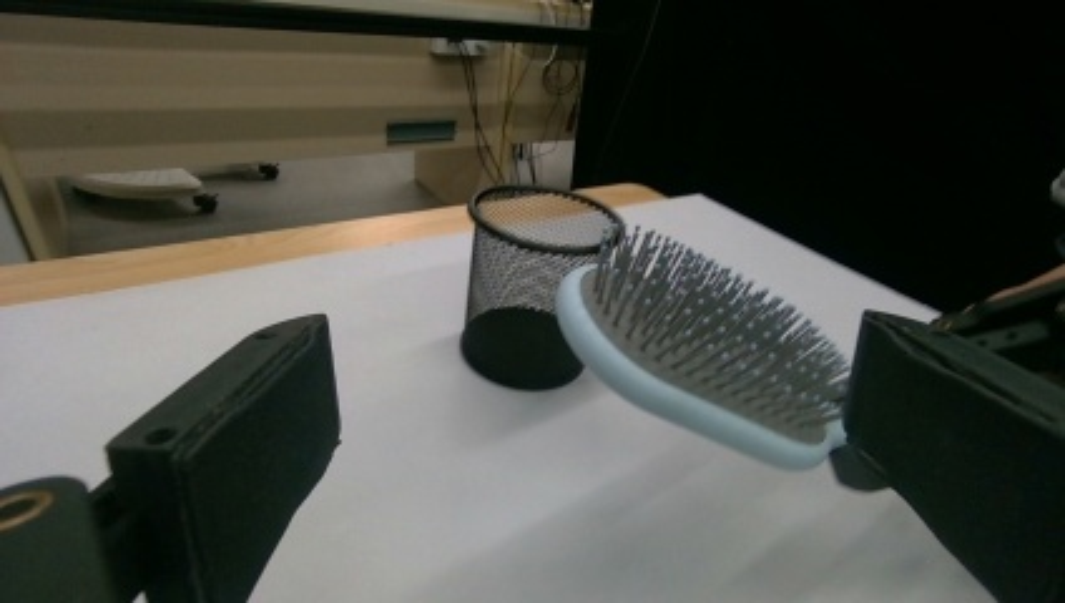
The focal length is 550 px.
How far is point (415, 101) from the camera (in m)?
1.489
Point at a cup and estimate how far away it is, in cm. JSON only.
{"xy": [533, 285], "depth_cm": 29.1}
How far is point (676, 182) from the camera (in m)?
1.667
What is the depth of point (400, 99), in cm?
146.1
